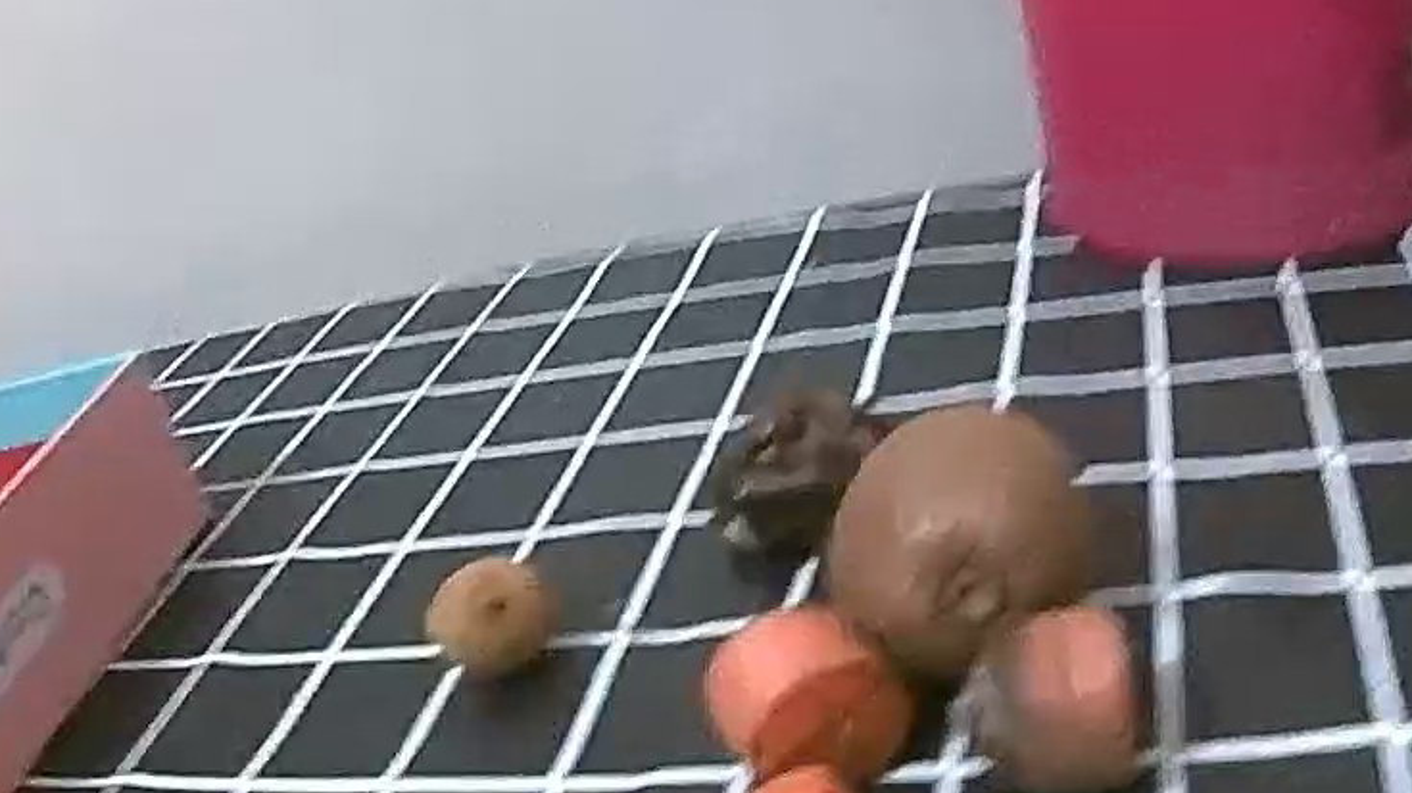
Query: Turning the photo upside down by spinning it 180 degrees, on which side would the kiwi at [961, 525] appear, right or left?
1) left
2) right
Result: 1) left
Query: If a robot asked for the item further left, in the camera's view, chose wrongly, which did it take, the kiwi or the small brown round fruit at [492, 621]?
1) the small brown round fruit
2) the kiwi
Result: 2) the kiwi
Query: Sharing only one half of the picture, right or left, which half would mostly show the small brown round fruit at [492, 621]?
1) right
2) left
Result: 2) left
